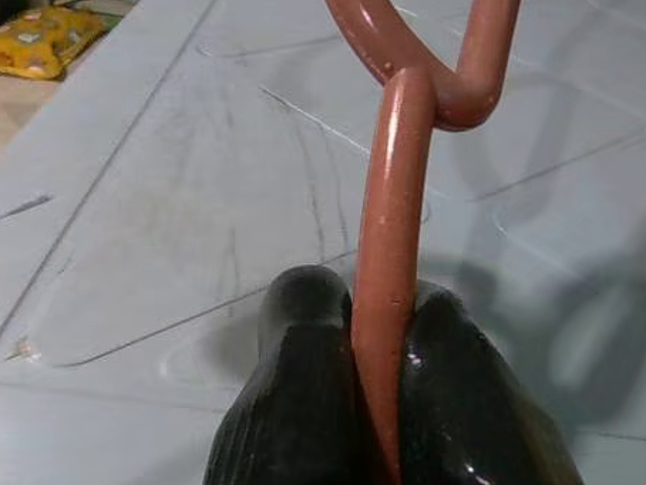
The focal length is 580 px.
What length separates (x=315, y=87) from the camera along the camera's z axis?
22.7 centimetres

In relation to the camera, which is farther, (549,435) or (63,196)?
(63,196)

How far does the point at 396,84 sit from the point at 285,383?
0.049 m

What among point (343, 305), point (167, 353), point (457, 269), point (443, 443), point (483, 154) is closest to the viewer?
point (443, 443)

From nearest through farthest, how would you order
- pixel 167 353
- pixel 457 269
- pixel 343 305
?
1. pixel 343 305
2. pixel 167 353
3. pixel 457 269

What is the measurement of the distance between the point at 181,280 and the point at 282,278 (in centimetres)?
4.6

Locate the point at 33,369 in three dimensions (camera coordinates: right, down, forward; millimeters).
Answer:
(-58, 25, 115)

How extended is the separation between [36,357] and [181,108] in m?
0.111

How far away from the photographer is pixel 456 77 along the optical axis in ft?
0.301

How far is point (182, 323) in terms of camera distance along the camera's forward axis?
12.8 centimetres

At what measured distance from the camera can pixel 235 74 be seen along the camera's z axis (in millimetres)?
228

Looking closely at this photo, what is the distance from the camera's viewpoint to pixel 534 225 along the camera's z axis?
17.3cm

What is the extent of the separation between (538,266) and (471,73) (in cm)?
8.0

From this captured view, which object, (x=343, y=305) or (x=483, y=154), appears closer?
(x=343, y=305)

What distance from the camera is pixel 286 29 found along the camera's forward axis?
0.269 metres

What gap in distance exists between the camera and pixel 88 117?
192mm

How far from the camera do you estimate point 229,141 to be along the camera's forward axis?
0.190 m

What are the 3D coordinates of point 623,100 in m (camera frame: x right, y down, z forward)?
(0.130, -0.061, 0.251)

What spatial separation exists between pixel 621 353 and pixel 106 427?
0.117m

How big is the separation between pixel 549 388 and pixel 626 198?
0.094 meters

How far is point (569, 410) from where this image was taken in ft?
0.401

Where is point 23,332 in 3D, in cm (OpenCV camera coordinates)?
(-6.3, 1.9, 12.2)

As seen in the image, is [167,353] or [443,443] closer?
[443,443]
